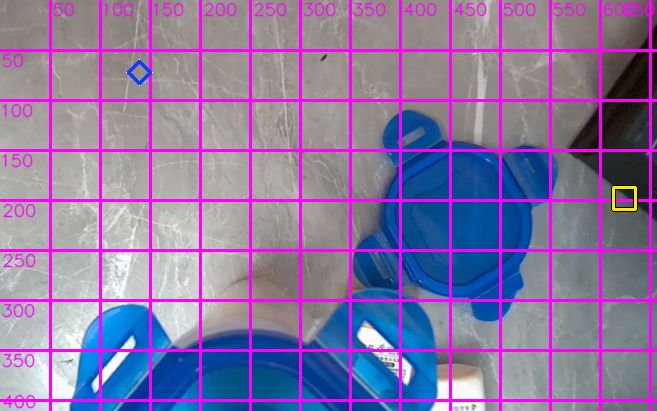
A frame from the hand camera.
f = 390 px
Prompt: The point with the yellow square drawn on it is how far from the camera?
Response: 27.6 cm.

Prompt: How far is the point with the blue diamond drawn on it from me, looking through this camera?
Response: The depth is 23.3 cm.

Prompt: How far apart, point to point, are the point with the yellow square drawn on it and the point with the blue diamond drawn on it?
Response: Around 30.5 cm, point to point.

